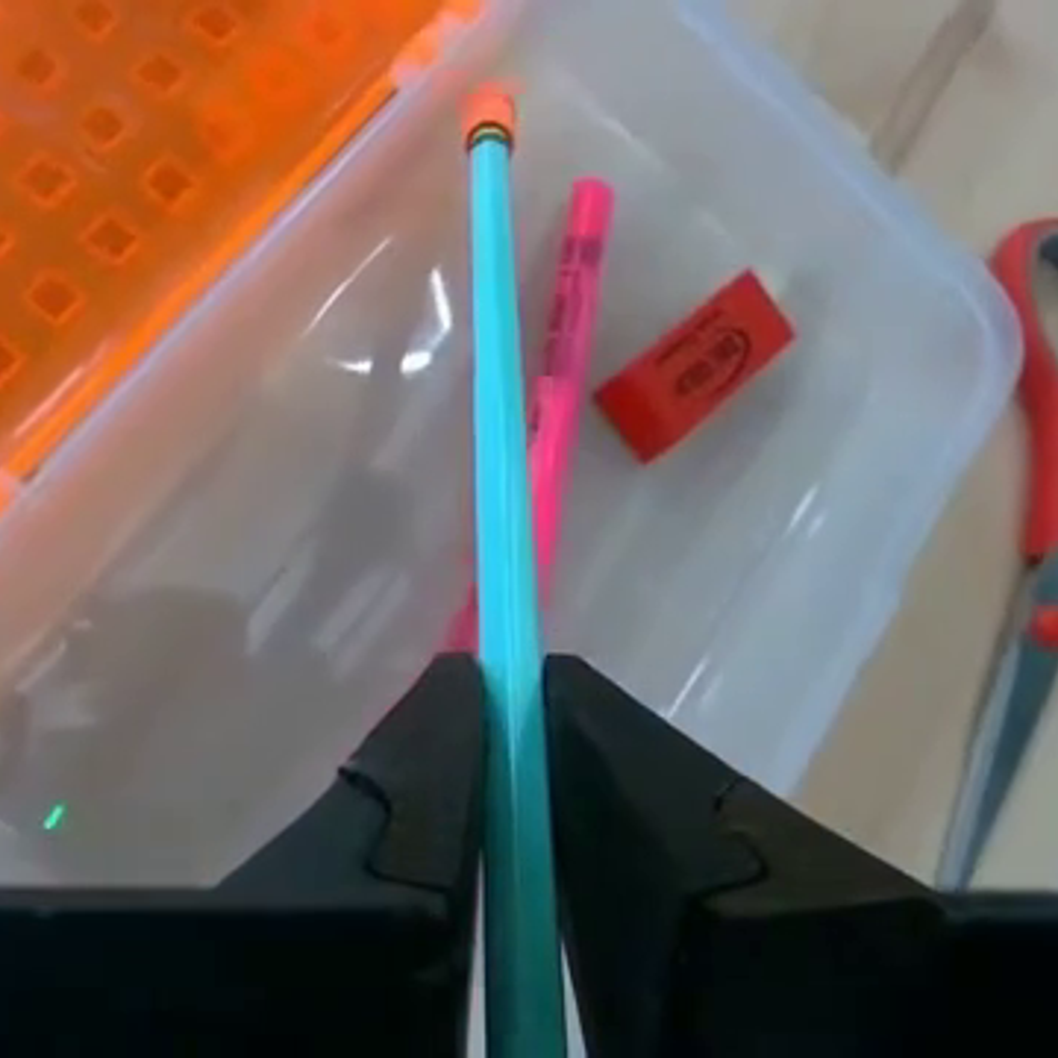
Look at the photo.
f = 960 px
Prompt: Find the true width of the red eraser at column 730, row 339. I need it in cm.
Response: 1.9 cm.

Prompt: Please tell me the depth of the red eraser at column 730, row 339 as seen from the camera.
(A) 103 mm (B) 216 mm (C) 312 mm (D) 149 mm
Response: B

